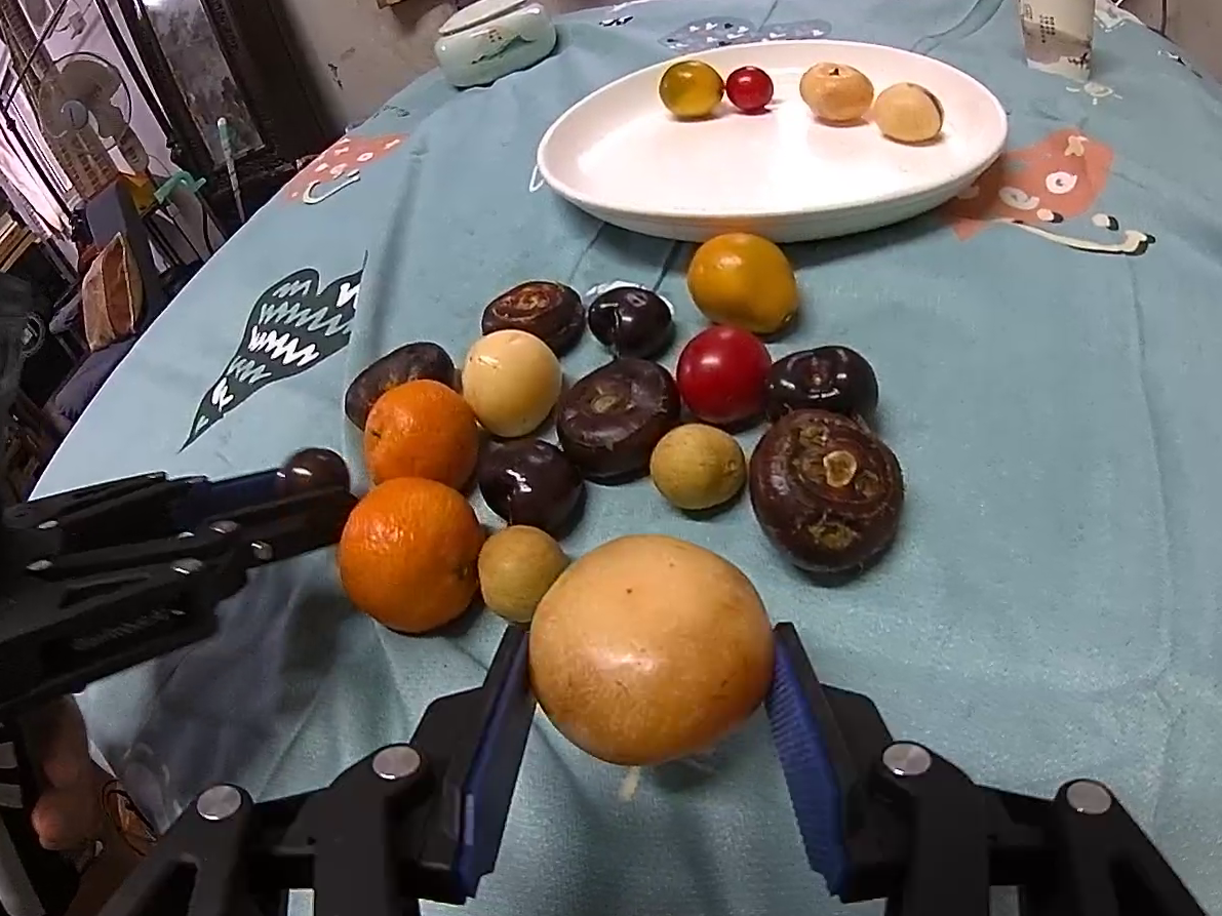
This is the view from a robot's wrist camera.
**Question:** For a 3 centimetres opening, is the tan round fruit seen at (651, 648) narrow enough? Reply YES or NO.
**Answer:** NO

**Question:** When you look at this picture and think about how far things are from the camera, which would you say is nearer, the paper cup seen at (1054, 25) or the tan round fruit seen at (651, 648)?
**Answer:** the tan round fruit

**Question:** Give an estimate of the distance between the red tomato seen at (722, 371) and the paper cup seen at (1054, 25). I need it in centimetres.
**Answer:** 41 centimetres

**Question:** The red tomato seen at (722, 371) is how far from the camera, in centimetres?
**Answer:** 19 centimetres

